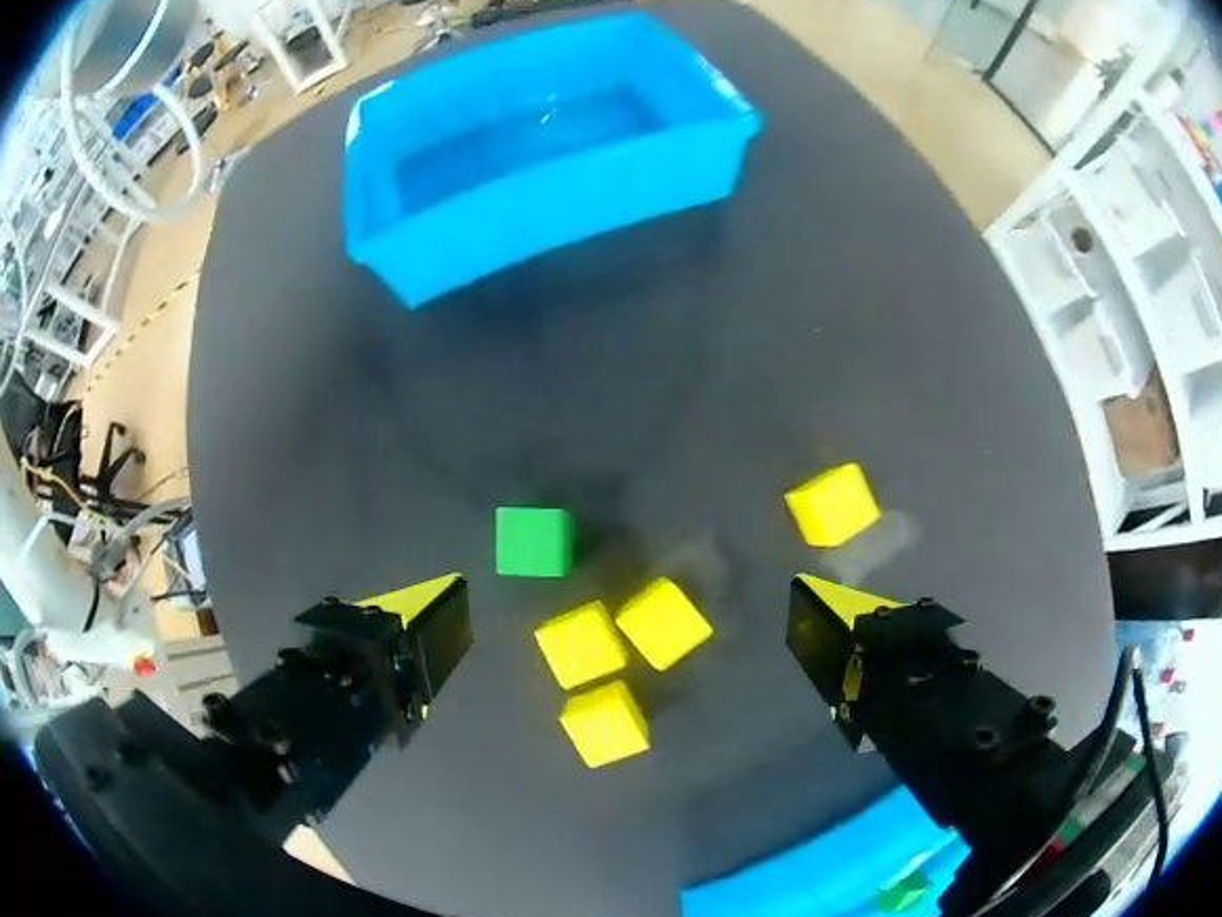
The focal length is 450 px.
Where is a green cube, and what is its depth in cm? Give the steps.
Pixel: (533, 541)
Opposite edges: (535, 507), (535, 577)
Span in the image = 577 - 507 = 70 px
True span ≈ 3.0 cm
Distance = focal length · true span / span in the image = 450 · 3.0 / 70 = 19.3 cm
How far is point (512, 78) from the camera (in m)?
0.247
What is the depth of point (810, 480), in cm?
21.5
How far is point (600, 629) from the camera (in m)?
0.169
